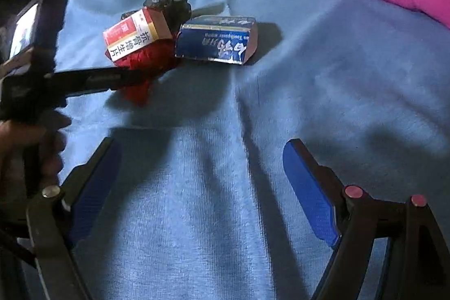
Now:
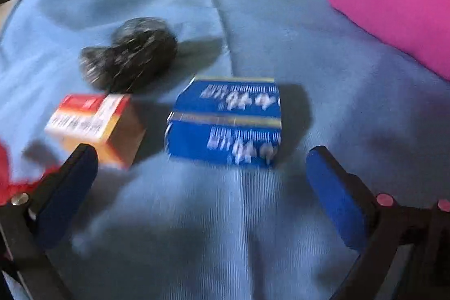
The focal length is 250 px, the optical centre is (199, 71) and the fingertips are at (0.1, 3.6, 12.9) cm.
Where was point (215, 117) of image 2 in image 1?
[208, 25]
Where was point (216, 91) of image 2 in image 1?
[214, 19]
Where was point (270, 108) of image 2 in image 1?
[246, 24]
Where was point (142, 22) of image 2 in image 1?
out of view
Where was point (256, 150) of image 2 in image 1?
[232, 45]
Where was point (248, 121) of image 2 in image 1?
[229, 27]
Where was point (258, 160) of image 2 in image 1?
[234, 53]
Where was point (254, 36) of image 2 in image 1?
out of view
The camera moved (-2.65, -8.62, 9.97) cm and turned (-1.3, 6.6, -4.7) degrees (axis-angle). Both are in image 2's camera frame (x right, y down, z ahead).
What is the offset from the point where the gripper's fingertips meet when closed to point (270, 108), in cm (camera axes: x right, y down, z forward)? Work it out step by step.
Match in image 1: (246, 24)
Lens distortion: small
With the camera's turn undone = (246, 24) rotated by (1.3, -6.6, 4.7) degrees = (221, 22)
Parallax in y = 22 - 108 = -86 px
Pixels from centre = 22 - 71 = -49 px
Depth = (focal length × move down - pixels from centre × move ahead) / parallax = (250 × (-8.62) - (-49) × 9.97) / (-86) = (-2155 - (-488.53)) / (-86) = -1666.47 / (-86) = 19.4 cm
Right of the camera ≈ 5.7 cm
Down from the camera ≈ 3.0 cm
Offset = (right, down, depth) - fingertips = (5.7, 3.0, 19.4) - (0.1, 3.6, 12.9) = (5.6, -0.6, 6.5) cm
Between the fingers? no
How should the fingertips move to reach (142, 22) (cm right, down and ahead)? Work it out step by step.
Match in image 1: out of view, so can't triangulate
Depth ≈ 27.0 cm
Right of the camera ≈ -6.4 cm
Down from the camera ≈ -5.5 cm
Offset = (right, down, depth) - fingertips = (-6.4, -5.5, 27.0) - (0.1, 3.6, 12.9) = (-6.5, -9.1, 14.1) cm
Between the fingers? no
